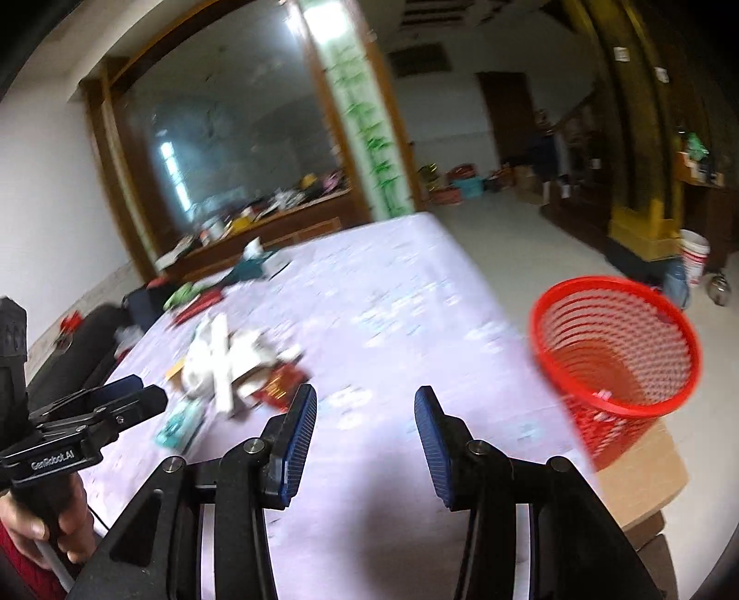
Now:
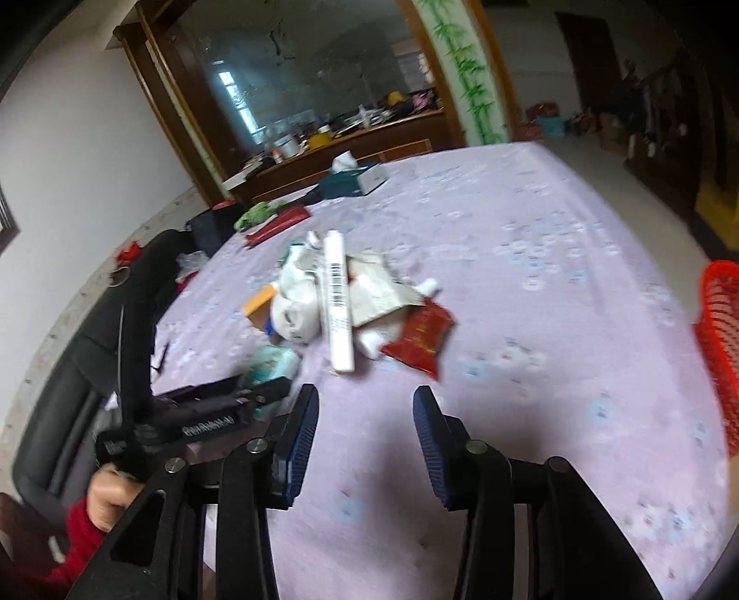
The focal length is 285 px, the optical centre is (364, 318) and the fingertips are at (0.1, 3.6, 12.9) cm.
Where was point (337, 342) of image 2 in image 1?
[220, 393]
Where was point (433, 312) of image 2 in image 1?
[288, 370]
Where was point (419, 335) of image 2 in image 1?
[275, 386]
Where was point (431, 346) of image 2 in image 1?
[283, 393]
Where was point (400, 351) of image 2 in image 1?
[261, 397]
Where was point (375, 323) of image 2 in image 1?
[249, 380]
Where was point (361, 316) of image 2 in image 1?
[236, 375]
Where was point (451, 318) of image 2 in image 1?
[305, 372]
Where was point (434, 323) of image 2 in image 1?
[287, 377]
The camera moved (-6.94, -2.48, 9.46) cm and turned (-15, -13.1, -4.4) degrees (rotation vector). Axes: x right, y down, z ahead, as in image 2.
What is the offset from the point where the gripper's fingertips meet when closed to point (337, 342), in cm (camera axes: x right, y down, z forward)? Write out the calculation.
Match in image 1: (220, 393)
Lens distortion: too large to triangulate
Depth by eye ≈ 21.4 cm
Right of the camera = (x - centre x) * depth / focal length = (337 - 364) * 21.4 / 285 = -2.0 cm
Down from the camera = (y - centre y) * depth / focal length = (342 - 318) * 21.4 / 285 = 1.8 cm
Offset = (right, down, depth) - fingertips = (-2.0, 1.8, 21.4) - (0.1, 3.6, 12.9) = (-2.1, -1.8, 8.5) cm
Between the fingers? no
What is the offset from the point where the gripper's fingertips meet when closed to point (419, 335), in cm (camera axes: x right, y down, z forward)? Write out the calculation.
Match in image 1: (275, 386)
Lens distortion: too large to triangulate
Depth by eye ≈ 20.7 cm
Right of the camera = (x - centre x) * depth / focal length = (419 - 364) * 20.7 / 285 = 4.0 cm
Down from the camera = (y - centre y) * depth / focal length = (335 - 318) * 20.7 / 285 = 1.2 cm
Offset = (right, down, depth) - fingertips = (4.0, 1.2, 20.7) - (0.1, 3.6, 12.9) = (3.9, -2.4, 7.8) cm
Between the fingers? no
